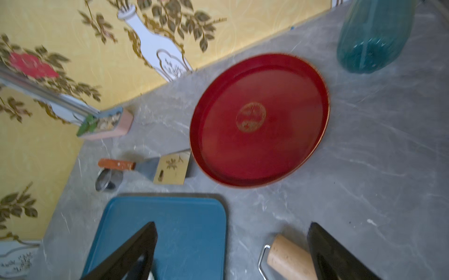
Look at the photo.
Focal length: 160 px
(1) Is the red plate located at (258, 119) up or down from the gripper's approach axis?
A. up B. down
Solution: B
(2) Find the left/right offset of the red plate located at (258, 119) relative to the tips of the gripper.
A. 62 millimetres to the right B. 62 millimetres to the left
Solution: A
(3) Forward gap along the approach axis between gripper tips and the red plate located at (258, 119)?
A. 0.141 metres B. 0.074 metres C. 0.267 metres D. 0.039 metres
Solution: C
